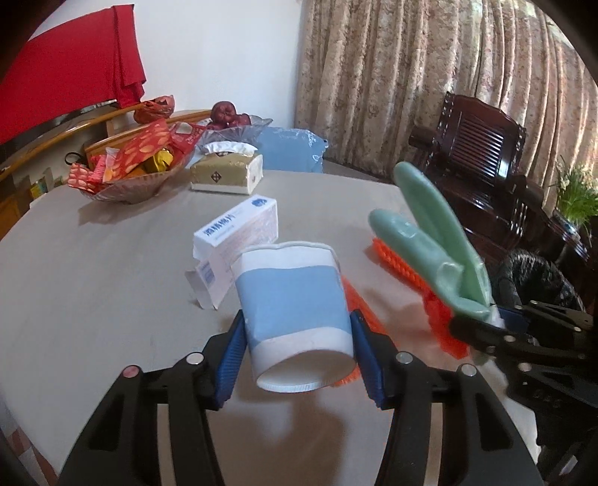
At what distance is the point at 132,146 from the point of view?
1.011 feet

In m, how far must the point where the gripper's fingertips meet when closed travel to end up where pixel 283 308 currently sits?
0.03

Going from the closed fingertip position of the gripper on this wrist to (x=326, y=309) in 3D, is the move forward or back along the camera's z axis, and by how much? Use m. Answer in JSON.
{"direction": "back", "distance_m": 0.026}

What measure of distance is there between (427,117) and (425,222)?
6.374 ft

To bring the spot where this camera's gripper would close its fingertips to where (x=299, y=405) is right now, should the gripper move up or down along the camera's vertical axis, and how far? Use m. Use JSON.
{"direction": "down", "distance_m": 0.077}

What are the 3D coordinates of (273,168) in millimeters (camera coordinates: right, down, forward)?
(-64, -212, 539)

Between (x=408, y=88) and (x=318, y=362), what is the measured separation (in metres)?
2.08

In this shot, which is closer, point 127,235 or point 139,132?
point 127,235

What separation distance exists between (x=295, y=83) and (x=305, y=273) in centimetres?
264.9

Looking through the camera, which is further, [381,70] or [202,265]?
[381,70]

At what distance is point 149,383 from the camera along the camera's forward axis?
0.201 ft

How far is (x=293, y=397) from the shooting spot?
149 millimetres

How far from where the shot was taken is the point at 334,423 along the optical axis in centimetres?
13.4

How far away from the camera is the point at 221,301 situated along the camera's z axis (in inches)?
8.40

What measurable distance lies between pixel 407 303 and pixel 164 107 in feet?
4.62

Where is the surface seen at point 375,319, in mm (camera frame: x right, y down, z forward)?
(73, 62, 206)

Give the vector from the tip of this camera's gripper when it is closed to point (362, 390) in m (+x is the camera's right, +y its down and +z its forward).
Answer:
(0.050, 0.073, 0.024)

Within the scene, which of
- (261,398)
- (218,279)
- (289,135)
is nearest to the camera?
(261,398)

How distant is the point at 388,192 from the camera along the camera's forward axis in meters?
0.44

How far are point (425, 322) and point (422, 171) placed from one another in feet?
3.77

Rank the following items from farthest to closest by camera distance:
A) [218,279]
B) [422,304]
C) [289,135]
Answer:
[289,135] > [422,304] > [218,279]

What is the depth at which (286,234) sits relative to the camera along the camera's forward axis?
11.93 inches

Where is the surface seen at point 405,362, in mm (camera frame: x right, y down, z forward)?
(39, 40, 71)

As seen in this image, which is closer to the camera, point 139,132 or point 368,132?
point 139,132

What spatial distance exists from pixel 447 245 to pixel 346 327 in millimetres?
80

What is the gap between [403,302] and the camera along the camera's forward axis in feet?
0.75

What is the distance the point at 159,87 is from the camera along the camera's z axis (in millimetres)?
1052
